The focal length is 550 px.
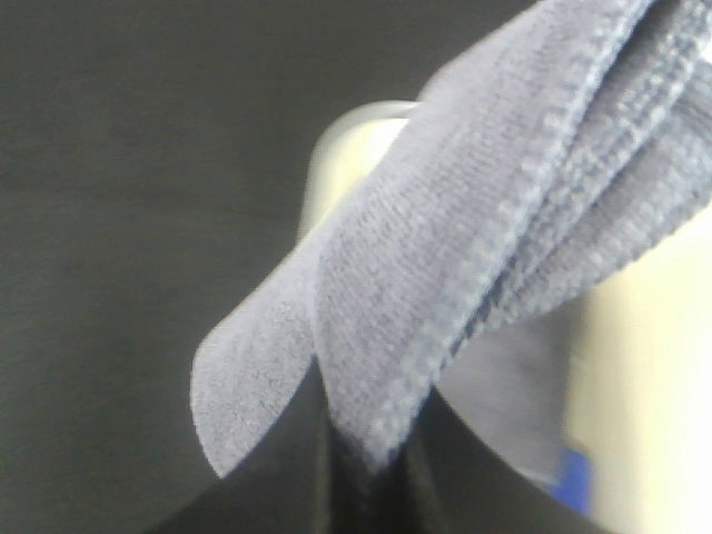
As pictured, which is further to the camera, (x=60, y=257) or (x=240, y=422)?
(x=60, y=257)

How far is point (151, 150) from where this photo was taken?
1.783ft

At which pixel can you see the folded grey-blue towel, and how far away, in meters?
(501, 223), 0.086 meters

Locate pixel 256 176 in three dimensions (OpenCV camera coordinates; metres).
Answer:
(-0.096, -0.069, 0.538)

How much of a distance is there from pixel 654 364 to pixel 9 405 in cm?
50.0

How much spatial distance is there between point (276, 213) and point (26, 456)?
0.929 ft

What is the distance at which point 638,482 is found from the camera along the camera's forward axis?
0.380m

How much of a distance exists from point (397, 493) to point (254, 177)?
18.83 inches

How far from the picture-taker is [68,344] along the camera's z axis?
475 mm

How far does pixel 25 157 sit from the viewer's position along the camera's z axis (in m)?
0.536

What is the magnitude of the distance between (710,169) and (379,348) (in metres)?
0.061

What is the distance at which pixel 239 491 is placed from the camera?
69 mm

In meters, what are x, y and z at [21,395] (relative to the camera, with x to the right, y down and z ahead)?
(-0.273, 0.121, 0.460)

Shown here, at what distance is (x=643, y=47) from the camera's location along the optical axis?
8.2 cm

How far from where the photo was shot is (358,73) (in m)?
0.585

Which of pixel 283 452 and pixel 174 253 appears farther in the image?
pixel 174 253

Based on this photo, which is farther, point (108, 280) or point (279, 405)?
point (108, 280)

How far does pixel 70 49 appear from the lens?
1.906ft
